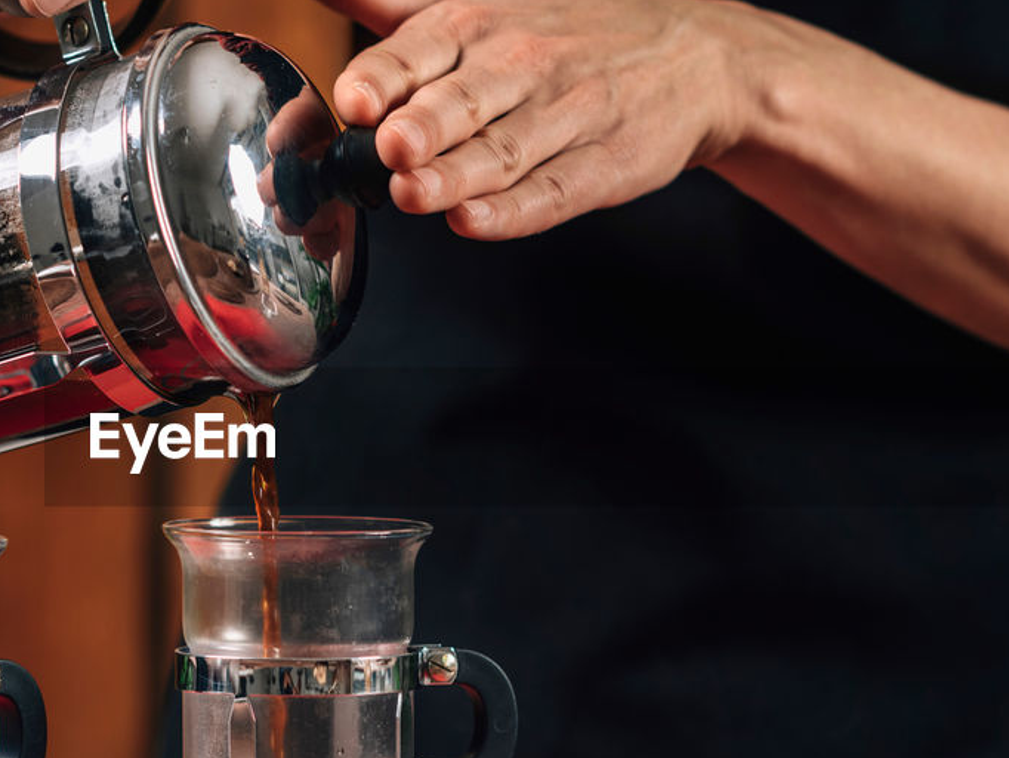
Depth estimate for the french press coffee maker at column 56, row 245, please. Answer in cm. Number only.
78.2
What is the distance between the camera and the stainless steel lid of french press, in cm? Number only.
77.2
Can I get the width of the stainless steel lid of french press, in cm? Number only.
10.3
